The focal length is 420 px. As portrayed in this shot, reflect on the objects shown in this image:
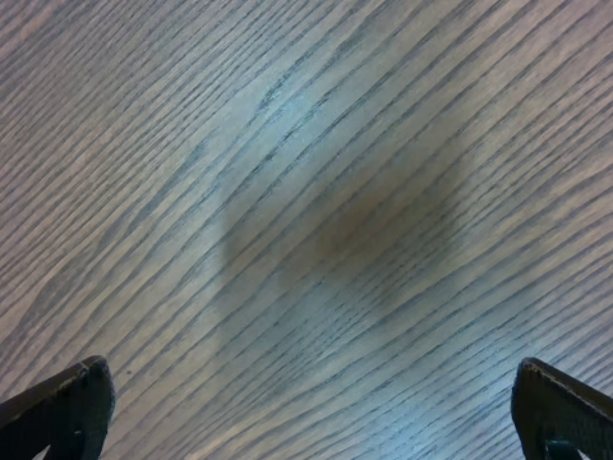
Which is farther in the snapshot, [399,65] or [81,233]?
[81,233]

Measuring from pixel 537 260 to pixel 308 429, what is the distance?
144 millimetres

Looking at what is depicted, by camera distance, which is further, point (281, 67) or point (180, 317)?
point (180, 317)

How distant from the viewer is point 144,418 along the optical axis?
224 millimetres

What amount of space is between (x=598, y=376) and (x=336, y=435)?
0.444 feet

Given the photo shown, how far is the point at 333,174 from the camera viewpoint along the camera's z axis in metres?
0.20

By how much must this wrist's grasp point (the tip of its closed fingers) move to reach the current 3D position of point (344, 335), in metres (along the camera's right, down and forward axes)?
(0.018, 0.019, 0.114)

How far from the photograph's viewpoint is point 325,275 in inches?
8.07

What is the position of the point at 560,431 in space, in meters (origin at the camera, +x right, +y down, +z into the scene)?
(0.048, 0.038, 0.078)

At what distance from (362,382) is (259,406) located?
55mm

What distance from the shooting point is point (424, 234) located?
199 mm

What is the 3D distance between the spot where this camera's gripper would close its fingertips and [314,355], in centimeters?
12.1

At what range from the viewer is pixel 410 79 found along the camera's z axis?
0.618 feet

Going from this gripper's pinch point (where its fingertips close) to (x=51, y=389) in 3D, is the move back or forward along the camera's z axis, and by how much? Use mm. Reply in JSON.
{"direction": "back", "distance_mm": 20}

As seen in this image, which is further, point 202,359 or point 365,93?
point 202,359

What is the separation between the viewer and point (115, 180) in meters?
0.20

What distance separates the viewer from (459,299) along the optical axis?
20.2cm

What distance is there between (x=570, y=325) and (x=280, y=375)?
0.481 ft

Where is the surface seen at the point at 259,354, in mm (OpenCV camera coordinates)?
(-24, 64, 214)

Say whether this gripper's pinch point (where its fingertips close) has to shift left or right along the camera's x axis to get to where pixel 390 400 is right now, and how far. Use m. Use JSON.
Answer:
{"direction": "right", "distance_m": 0.042}

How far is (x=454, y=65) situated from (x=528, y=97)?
0.121ft

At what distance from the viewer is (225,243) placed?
206 millimetres

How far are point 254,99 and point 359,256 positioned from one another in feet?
0.29

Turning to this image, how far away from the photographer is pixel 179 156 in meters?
0.20

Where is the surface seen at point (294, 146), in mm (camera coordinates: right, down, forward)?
(-6, -40, 196)
